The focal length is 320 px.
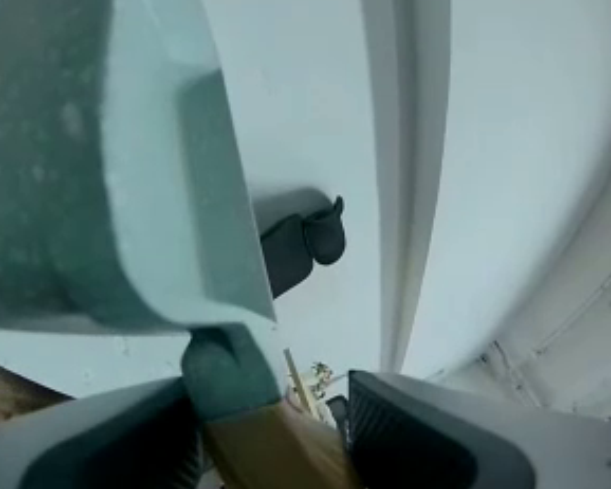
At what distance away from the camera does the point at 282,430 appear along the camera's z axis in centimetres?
9.2

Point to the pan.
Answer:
[96,136]

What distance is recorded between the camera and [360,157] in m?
1.029

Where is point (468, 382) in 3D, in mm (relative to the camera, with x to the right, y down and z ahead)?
(2288, 1927, 4130)

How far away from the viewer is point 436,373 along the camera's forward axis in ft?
12.556

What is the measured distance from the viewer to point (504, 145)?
1022mm

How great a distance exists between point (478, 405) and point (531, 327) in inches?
156.81

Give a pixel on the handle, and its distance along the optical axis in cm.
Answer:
(286,462), 8.8 cm

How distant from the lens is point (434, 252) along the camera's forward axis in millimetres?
1379

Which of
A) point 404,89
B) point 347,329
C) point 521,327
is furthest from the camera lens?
point 521,327

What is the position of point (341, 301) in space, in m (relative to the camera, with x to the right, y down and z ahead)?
(0.196, 0.310, 1.723)

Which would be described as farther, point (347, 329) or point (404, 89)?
point (347, 329)

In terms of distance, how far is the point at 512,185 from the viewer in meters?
1.247

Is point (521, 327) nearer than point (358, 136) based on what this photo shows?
No

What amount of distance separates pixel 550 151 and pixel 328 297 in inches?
48.62

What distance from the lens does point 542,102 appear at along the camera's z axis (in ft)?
3.090

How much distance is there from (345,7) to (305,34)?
0.122m

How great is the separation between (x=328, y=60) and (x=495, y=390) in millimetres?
4774

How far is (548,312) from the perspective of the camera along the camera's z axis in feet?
9.214
